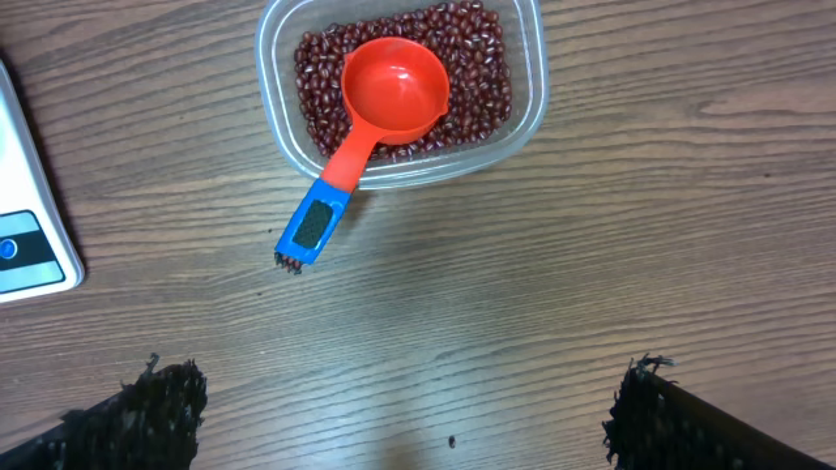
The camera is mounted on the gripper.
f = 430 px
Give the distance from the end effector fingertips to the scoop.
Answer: 218 millimetres.
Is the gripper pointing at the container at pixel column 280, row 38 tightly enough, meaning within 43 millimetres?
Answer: No.
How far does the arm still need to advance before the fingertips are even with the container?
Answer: 191 millimetres.
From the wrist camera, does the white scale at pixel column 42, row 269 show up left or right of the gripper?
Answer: Left.
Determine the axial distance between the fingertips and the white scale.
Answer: 190 millimetres.
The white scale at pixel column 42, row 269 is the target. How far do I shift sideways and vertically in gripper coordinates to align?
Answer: 269 millimetres to the left / 78 millimetres down.
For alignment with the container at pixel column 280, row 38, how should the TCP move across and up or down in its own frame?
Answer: 77 millimetres to the left / 72 millimetres up.
